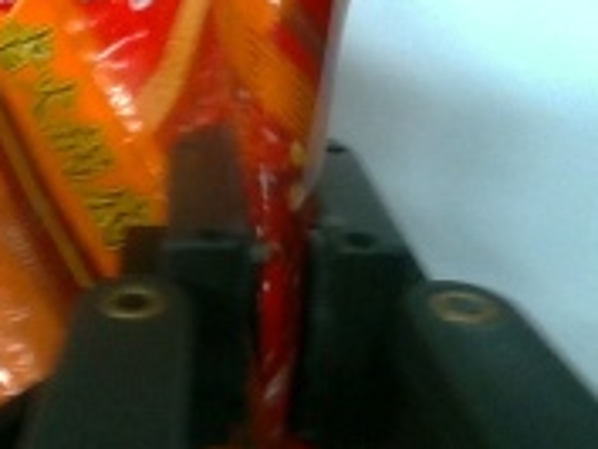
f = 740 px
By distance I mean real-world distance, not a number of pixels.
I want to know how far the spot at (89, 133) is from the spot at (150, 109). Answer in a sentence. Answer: I'd say 0.4 inches.
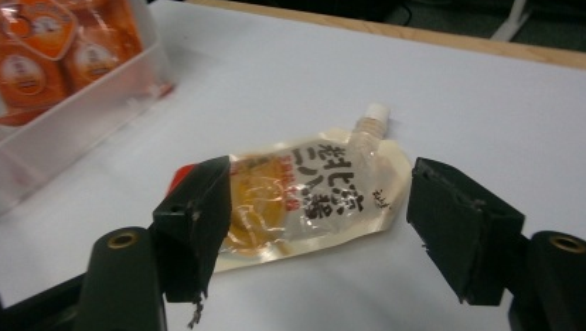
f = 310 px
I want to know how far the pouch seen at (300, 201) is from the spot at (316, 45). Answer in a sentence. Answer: I'd say 8.2 inches.
